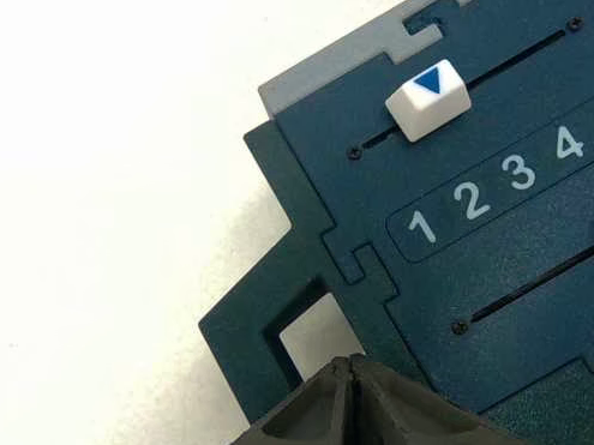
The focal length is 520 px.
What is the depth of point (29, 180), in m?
0.24
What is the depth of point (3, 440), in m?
0.23
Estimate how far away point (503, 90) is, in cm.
14.6
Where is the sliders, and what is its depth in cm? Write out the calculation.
Location: (426, 98)
Edges: (395, 121), (462, 80)
Apparent size = sqrt((462 - 395)^2 + (121 - 80)^2) = 79 px
True size: about 1.9 cm
Depth = focal length * true size / apparent size = 520 * 1.9 / 79 = 12.5 cm
